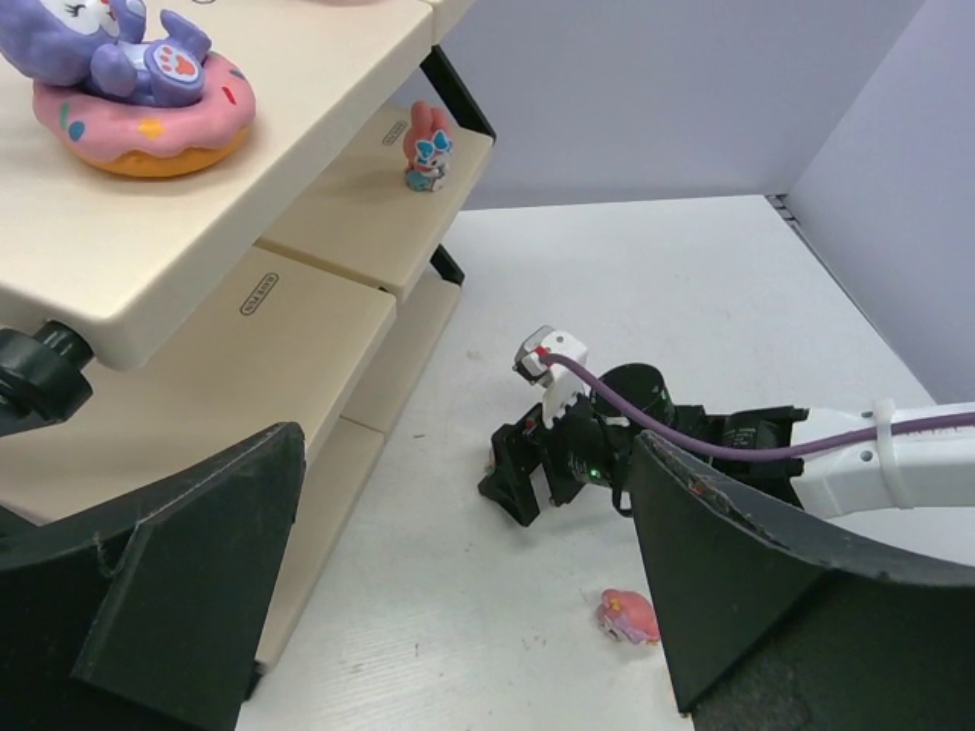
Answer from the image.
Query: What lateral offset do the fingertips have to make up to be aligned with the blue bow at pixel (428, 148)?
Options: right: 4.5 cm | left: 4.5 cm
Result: left: 4.5 cm
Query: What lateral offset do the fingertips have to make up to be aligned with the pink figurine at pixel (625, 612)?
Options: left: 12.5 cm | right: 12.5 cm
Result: right: 12.5 cm
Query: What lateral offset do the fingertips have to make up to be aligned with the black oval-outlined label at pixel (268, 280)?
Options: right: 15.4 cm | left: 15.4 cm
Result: left: 15.4 cm
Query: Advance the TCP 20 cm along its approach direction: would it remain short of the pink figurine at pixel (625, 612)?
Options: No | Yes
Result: No
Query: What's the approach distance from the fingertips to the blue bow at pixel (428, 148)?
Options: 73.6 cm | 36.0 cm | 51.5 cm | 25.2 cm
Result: 36.0 cm
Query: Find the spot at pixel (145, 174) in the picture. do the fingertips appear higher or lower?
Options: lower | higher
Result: lower
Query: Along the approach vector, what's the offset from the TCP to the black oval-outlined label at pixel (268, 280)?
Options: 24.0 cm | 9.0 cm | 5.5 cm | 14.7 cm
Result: 24.0 cm
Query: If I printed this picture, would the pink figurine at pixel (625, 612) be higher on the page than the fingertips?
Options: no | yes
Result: no
